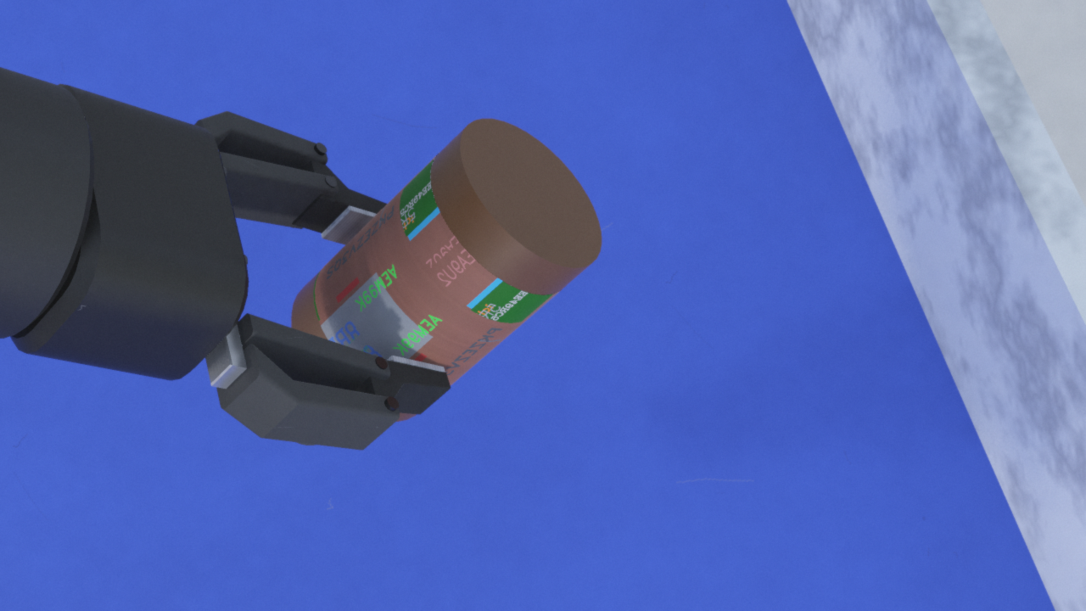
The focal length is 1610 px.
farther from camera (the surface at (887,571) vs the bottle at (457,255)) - The surface at (887,571).
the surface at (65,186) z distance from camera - 42 centimeters.
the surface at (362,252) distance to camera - 53 centimeters.
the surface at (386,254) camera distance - 52 centimeters.
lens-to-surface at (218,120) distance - 52 centimeters.
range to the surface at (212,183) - 48 centimeters.
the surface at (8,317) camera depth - 43 centimeters.
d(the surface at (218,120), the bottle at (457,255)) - 9 centimeters.
